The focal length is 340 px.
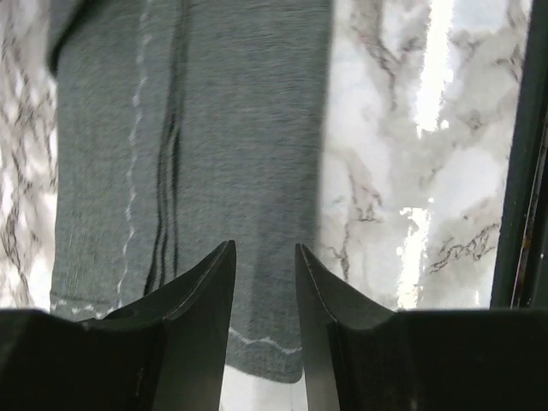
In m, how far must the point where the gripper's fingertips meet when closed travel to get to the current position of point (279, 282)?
0.038

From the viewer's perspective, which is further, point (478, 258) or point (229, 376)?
point (229, 376)

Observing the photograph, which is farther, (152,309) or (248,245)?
(248,245)

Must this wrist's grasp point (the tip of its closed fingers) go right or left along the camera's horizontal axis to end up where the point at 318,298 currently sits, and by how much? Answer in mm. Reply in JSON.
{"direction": "right", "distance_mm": 17}

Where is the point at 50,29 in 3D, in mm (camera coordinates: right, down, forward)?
(-144, -115, 211)

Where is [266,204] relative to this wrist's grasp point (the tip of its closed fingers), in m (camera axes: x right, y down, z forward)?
(0.001, -0.022, 0.040)

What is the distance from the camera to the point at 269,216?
189mm

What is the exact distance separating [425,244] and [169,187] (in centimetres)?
14.8

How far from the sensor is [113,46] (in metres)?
0.193

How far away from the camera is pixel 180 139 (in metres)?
0.194

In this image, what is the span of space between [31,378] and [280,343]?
157 millimetres

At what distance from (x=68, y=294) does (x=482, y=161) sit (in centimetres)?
25.8

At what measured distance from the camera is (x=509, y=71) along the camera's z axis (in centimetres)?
16.8

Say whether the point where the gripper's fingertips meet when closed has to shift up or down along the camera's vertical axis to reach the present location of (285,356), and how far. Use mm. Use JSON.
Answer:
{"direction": "down", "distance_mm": 59}

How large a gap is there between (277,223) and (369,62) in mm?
100

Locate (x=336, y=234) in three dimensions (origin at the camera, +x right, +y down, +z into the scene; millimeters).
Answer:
(34, 14, 191)

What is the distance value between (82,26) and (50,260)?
15.2cm

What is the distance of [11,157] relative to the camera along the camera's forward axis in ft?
0.737

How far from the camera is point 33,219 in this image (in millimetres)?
226

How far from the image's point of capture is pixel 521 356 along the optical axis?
30 mm

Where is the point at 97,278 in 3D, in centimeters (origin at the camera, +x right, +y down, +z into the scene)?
(-11.3, 4.4, 21.1)

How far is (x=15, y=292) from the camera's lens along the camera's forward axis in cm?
23.4

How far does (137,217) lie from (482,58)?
0.208 meters

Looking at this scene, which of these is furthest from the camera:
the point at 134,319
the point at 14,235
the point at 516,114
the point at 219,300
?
the point at 14,235

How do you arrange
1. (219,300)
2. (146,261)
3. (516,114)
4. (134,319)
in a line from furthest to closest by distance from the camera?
(146,261), (516,114), (219,300), (134,319)

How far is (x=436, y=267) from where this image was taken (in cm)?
18.3

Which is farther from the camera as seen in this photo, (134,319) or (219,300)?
(219,300)
